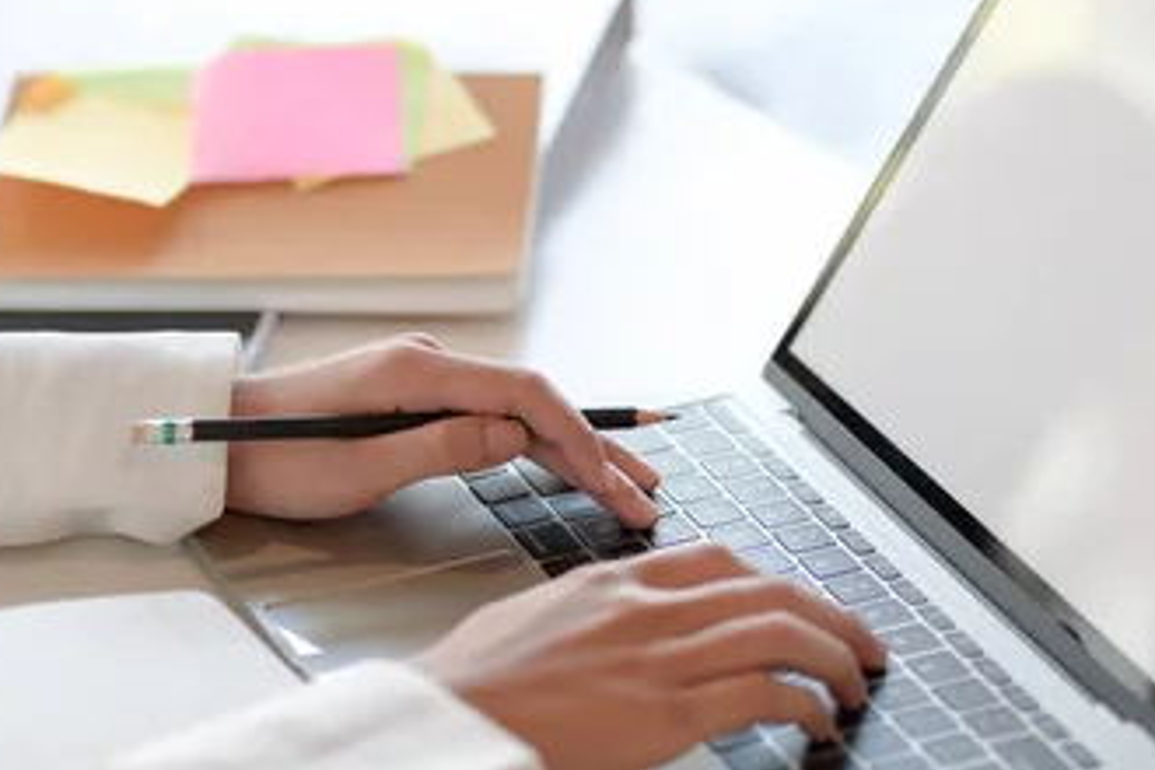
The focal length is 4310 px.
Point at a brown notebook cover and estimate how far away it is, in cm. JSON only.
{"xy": [285, 236], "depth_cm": 157.4}
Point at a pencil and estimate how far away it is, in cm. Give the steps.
Location: (337, 425)
Edge pixels: (134, 432), (666, 418)
Size in the image = √((666 - 134)² + (432 - 418)²) = 532 px
Real size ≈ 17.4 cm
Depth = focal length · real size / size in the image = 4310 · 17.4 / 532 = 141.0 cm
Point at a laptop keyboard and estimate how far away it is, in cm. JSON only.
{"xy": [817, 547], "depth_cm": 140.9}
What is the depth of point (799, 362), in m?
1.483
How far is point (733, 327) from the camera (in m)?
1.564
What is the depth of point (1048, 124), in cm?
141.8
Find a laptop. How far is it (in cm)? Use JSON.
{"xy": [1009, 432], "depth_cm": 138.9}
